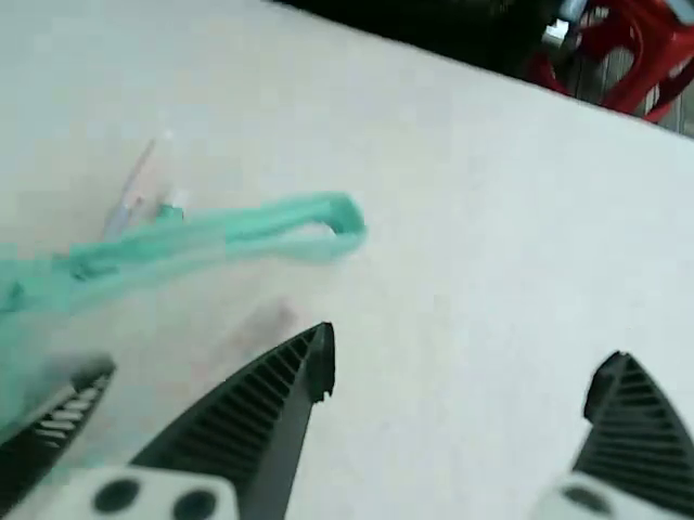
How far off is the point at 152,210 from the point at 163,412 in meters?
0.145

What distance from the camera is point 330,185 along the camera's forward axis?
391 millimetres

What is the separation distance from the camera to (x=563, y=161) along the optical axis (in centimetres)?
43.0

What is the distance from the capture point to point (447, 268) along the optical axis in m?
0.382

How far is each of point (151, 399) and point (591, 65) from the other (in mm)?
1325

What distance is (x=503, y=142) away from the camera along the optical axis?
0.429 metres

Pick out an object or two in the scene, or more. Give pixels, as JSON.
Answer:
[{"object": "red stool", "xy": [654, 54]}]

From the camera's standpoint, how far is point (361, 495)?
325 millimetres

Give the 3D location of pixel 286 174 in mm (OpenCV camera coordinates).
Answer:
(-57, -68, 389)

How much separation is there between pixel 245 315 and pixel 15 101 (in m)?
0.250

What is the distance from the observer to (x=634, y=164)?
0.443 m

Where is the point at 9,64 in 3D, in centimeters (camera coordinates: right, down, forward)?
(-28.0, -15.7, 39.0)

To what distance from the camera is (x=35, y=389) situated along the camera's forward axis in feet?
1.035

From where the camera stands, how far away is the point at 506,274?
38.7cm

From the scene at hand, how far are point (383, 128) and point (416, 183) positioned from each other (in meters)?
0.058
